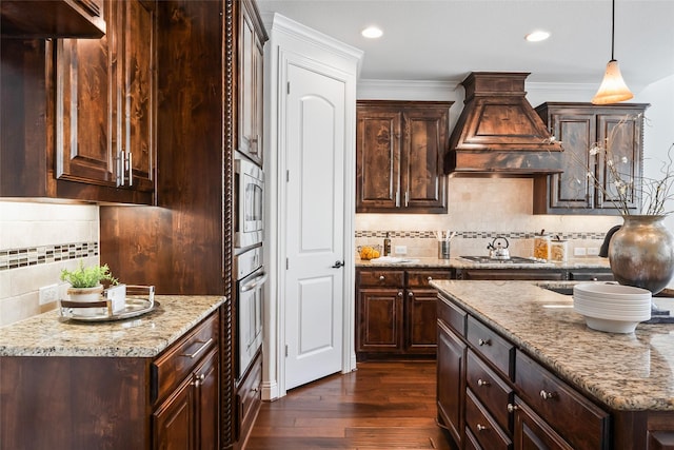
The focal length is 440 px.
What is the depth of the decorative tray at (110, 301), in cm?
165.8
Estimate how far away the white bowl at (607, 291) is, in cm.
163.7
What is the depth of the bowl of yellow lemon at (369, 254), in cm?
428.1
